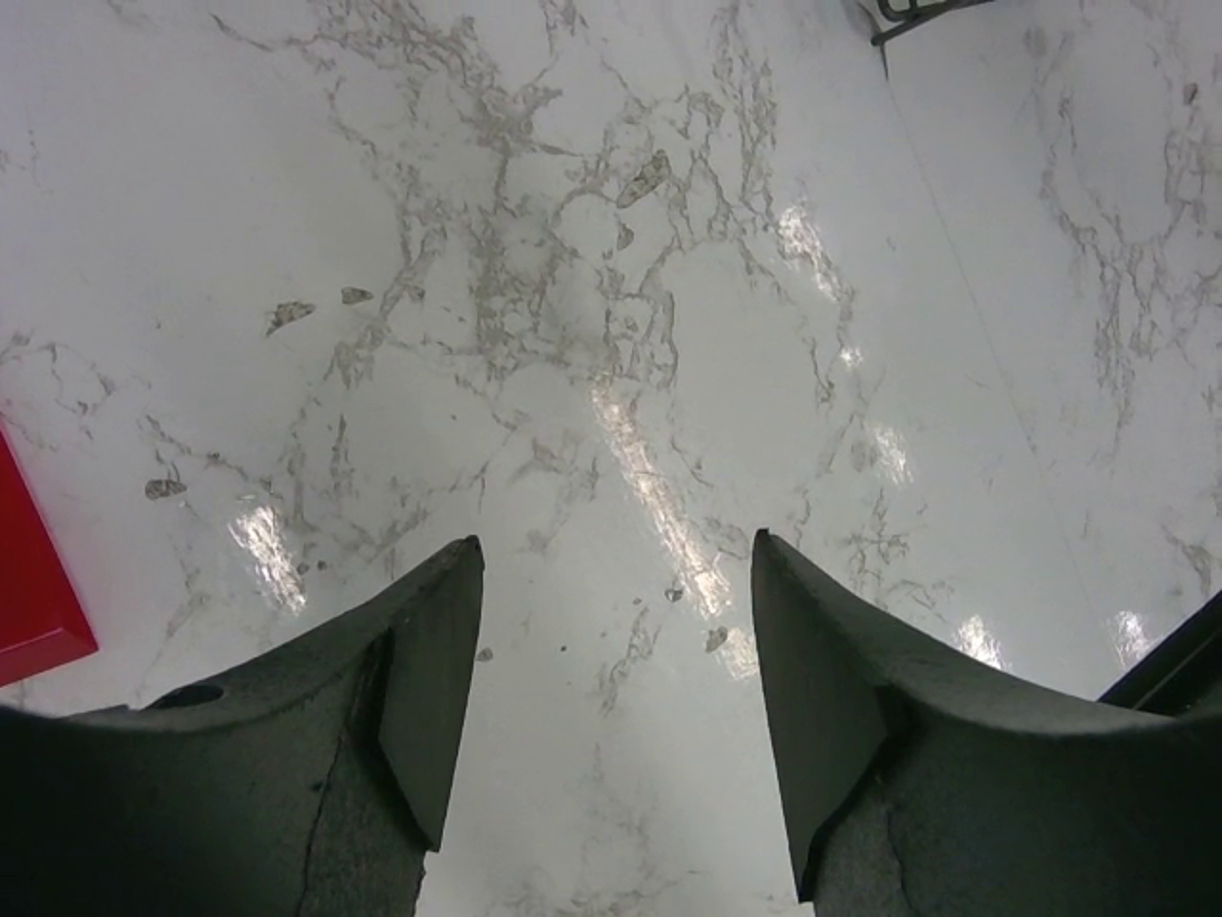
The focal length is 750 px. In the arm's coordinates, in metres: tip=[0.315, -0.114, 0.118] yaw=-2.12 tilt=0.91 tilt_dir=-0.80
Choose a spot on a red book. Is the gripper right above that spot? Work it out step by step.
Red book: pixel (44, 629)
Going straight down, the gripper lands at: (520, 513)
Error right in the picture ≈ -0.132 m
Error up in the picture ≈ -0.027 m
Picture right, in the arm's axes = (cos(yaw), sin(yaw)) = (cos(-2.12), sin(-2.12)) = (-0.522, -0.853)
Picture up, in the arm's axes = (-sin(yaw), cos(yaw)) = (0.853, -0.522)
Move = error right · picture right + error up · picture up = -0.132 · (-0.522, -0.853) + (-0.027) · (0.853, -0.522) = (0.046, 0.127) m
New position = tip + move = (0.315, -0.114) + (0.046, 0.127) = (0.361, 0.013) m
Distance to move = √(0.046² + 0.127²) = 0.135 m
Lined up (within 0.02 m)? 0.135 ≥ 0.02, so no
